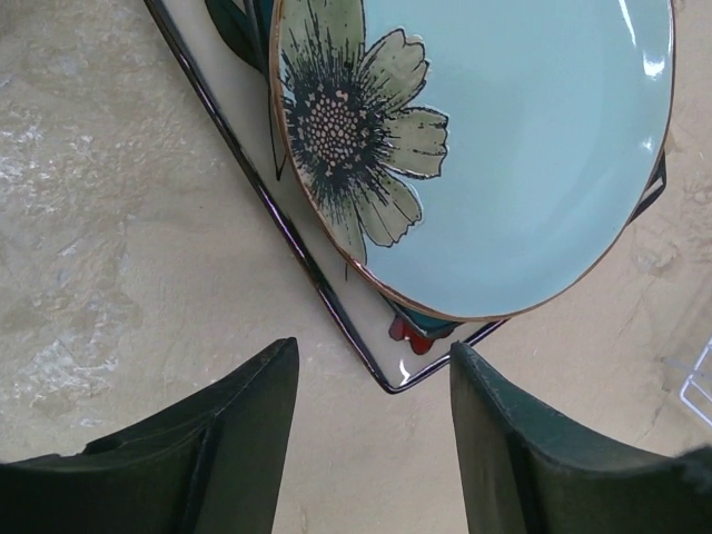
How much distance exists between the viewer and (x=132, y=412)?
8.48 inches

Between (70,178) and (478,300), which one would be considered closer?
(70,178)

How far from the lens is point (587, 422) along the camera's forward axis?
328mm

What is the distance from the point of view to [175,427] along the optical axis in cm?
8.4

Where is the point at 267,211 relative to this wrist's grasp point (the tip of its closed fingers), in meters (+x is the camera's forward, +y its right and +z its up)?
(0.050, -0.041, 0.047)

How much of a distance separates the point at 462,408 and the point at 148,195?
0.492 feet

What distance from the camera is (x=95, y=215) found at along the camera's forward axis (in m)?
0.193

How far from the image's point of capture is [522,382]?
0.295 m

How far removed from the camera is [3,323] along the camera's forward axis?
19.1 cm

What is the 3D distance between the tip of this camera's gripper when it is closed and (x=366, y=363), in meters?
0.080

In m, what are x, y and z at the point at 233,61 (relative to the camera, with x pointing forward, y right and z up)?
(0.180, -0.045, 0.075)

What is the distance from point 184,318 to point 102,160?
0.071 m

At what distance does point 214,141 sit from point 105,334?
0.297 feet

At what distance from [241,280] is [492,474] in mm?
158

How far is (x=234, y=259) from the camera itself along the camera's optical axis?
0.216 meters

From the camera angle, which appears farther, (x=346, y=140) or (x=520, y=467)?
(x=346, y=140)

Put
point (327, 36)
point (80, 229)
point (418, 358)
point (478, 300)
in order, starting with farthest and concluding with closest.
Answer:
point (418, 358) → point (478, 300) → point (80, 229) → point (327, 36)

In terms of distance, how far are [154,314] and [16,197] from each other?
2.54 inches

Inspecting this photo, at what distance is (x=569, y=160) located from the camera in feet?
0.730

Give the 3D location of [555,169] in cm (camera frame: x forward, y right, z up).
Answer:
(22.2, 9.6, 4.7)

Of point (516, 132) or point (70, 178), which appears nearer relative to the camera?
point (70, 178)

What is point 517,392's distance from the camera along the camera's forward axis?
9.9cm

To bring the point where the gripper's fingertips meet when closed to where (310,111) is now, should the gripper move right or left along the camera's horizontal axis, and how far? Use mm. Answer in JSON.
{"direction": "left", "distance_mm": 21}

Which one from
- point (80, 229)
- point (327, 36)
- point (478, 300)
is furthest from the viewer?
point (478, 300)

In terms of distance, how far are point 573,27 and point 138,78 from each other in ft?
0.605

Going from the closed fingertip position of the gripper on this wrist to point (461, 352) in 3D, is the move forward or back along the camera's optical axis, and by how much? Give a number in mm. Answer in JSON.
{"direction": "back", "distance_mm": 22}

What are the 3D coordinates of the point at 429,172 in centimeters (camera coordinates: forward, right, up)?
(20.3, 3.2, 4.0)
